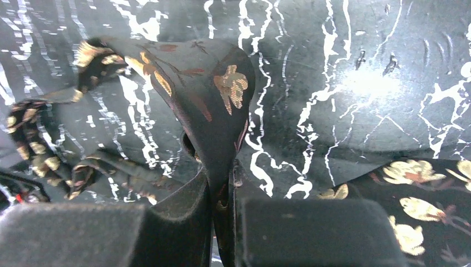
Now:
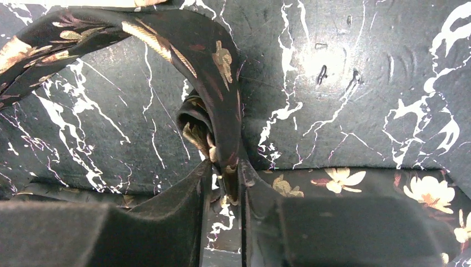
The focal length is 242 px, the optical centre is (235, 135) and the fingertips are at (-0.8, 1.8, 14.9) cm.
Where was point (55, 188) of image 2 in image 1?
[116, 158]
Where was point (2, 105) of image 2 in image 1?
[92, 83]
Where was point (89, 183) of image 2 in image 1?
[143, 157]
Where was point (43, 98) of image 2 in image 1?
[123, 77]
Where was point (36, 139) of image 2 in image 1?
[110, 113]
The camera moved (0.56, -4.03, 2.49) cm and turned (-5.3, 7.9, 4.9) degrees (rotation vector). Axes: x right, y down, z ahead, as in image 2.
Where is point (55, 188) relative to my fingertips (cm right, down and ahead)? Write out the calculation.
Match in image 1: (116, 158)
Lens distortion: small
With the camera's turn undone = (116, 158) rotated by (5.3, -7.9, -4.9) degrees = (74, 149)
Parallax in y = 149 - 188 = -39 px
Pixels from centre = 149 - 135 = 14 px
Depth = (focal length * move down - pixels from centre * move ahead) / parallax = (242 * (-4.03) - 14 * 2.49) / (-39) = (-975.26 - 34.86) / (-39) = -1010.12 / (-39) = 25.9 cm
Right of the camera: about -19.7 cm
Down from the camera: about 5.7 cm
From the fingertips = (right, down, depth) - fingertips = (-19.7, 5.7, 25.9) - (-0.8, 1.8, 14.9) = (-18.9, 3.9, 11.0) cm
Between the fingers? no
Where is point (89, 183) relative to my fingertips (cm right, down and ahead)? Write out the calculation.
Match in image 1: (143, 157)
Lens distortion: small
With the camera's turn undone = (143, 157) rotated by (5.3, -7.9, -4.9) degrees = (105, 145)
Parallax in y = 145 - 183 = -38 px
Pixels from centre = 145 - 135 = 10 px
Depth = (focal length * move down - pixels from centre * move ahead) / parallax = (242 * (-4.03) - 10 * 2.49) / (-38) = (-975.26 - 24.9) / (-38) = -1000.16 / (-38) = 26.3 cm
Right of the camera: about -16.2 cm
Down from the camera: about 5.3 cm
From the fingertips = (right, down, depth) - fingertips = (-16.2, 5.3, 26.3) - (-0.8, 1.8, 14.9) = (-15.4, 3.5, 11.4) cm
Between the fingers? no
